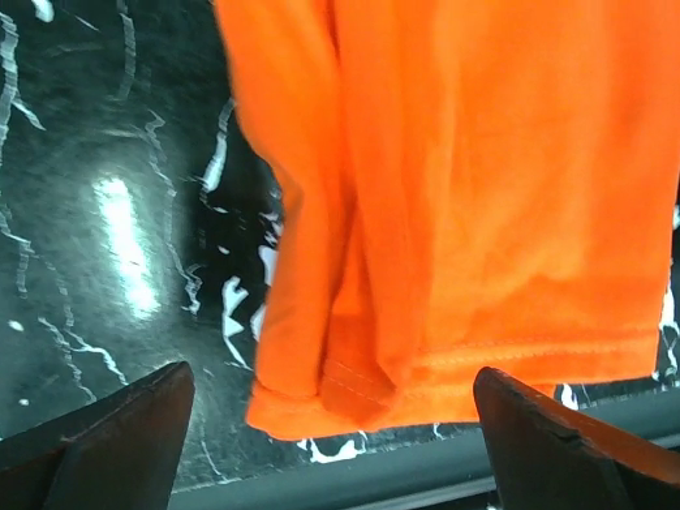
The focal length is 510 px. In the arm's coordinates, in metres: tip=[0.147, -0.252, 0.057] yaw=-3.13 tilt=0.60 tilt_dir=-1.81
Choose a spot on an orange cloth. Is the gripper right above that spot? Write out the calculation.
Orange cloth: pixel (473, 155)
Where the gripper would land: (320, 347)
Offset right in the image ≈ 0.055 m
Offset up in the image ≈ 0.065 m
Image right, in the arm's axes = (cos(yaw), sin(yaw)) = (cos(-3.13), sin(-3.13)) = (-1.000, -0.012)
Image up, in the arm's axes = (-sin(yaw), cos(yaw)) = (0.012, -1.000)
Move = offset right × image right + offset up × image up = 0.055 × (-1.000, -0.012) + 0.065 × (0.012, -1.000) = (-0.054, -0.066) m
New position = tip + move = (0.147, -0.252) + (-0.054, -0.066) = (0.093, -0.318) m
Length of the move = √((-0.054)² + (-0.066)²) = 0.085 m
Lined up (within 0.02 m)? 0.085 ≥ 0.02, so no
